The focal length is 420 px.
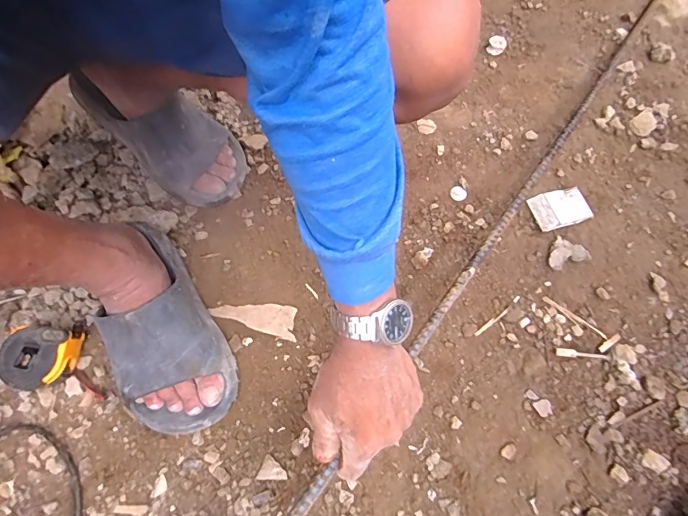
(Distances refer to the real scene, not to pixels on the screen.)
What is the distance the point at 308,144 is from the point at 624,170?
50.3 cm

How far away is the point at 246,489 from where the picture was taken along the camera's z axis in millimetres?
441

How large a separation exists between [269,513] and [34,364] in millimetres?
301

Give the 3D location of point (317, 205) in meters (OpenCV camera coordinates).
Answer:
(-0.018, -0.036, 0.289)

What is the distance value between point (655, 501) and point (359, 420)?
32.1 cm

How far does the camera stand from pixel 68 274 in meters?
0.38

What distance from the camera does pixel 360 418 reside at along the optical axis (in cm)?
33.2

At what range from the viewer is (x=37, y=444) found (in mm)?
482

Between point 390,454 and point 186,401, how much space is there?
0.22m

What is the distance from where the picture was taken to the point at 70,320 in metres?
0.54

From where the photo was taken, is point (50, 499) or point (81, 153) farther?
point (81, 153)

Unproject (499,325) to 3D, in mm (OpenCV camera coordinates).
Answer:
(185, 80, 485)

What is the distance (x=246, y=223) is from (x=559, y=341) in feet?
1.37

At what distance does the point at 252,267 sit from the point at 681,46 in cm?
76.4

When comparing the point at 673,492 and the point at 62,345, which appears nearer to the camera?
the point at 673,492

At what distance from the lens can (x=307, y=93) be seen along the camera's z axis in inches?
10.13

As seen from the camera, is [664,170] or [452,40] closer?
[452,40]

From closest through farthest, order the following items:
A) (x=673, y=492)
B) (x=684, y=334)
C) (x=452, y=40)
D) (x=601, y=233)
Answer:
(x=452, y=40) → (x=673, y=492) → (x=684, y=334) → (x=601, y=233)

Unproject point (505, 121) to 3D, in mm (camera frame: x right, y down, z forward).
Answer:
(242, -205, 615)

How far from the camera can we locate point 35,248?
0.34m

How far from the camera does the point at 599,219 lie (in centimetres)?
52.6

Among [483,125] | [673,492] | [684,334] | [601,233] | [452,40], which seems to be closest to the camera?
[452,40]

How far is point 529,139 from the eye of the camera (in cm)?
59.5
